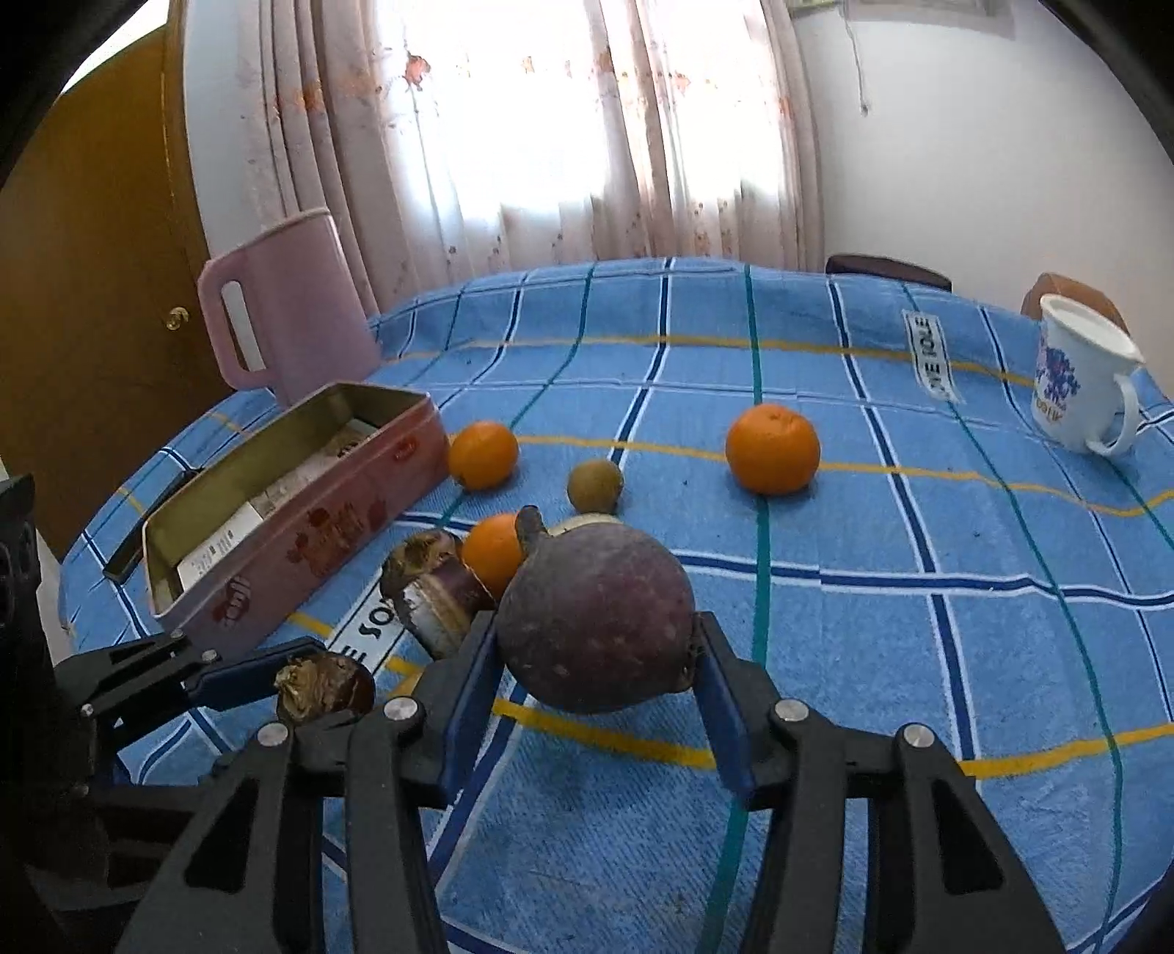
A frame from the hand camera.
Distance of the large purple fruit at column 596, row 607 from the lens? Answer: About 9.3 centimeters.
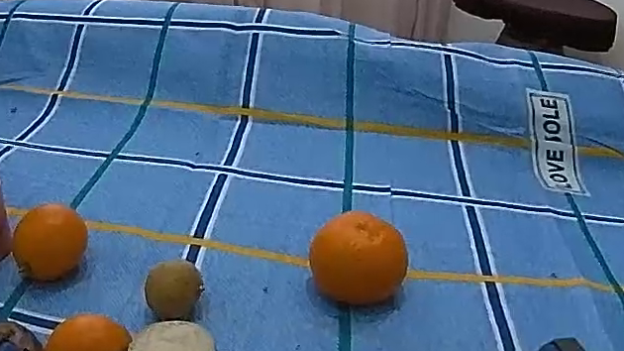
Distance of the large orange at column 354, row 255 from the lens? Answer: About 27.4 centimeters.
